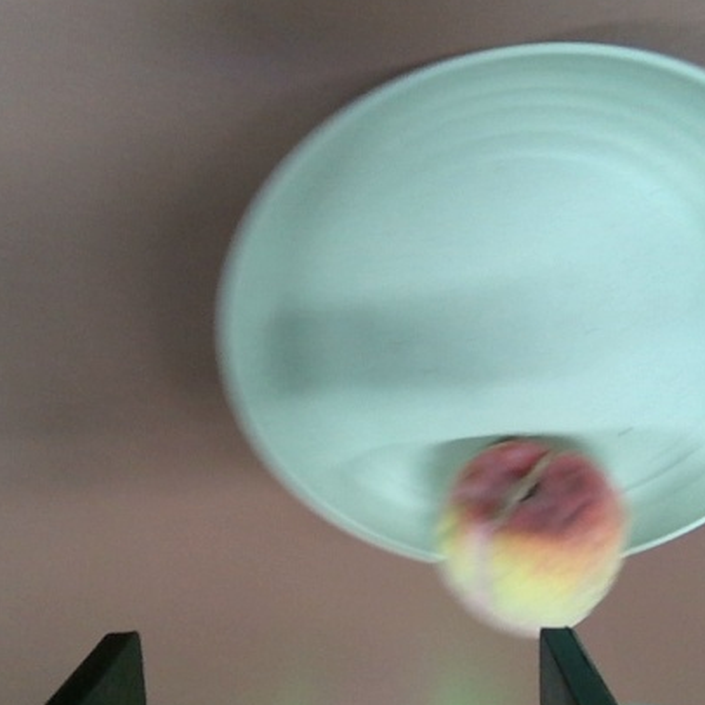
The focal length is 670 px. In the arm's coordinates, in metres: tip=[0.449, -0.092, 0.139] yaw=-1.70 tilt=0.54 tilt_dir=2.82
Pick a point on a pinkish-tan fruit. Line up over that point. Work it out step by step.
Pinkish-tan fruit: pixel (535, 533)
Where the gripper would land: (391, 349)
Error right in the image: about 0.058 m
Error up in the image: about -0.042 m
Image right, in the arm's axes = (cos(yaw), sin(yaw)) = (cos(-1.70), sin(-1.70)) = (-0.129, -0.992)
Image up, in the arm's axes = (-sin(yaw), cos(yaw)) = (0.992, -0.129)
Move = error right * image right + error up * image up = 0.058 * (-0.129, -0.992) + (-0.042) * (0.992, -0.129) = (-0.049, -0.052) m
New position = tip + move = (0.449, -0.092) + (-0.049, -0.052) = (0.400, -0.144) m
Distance to move = sqrt((-0.049)^2 + (-0.052)^2) = 0.071 m
Lined up to begin with (within 0.02 m)? 0.071 >= 0.02, so no
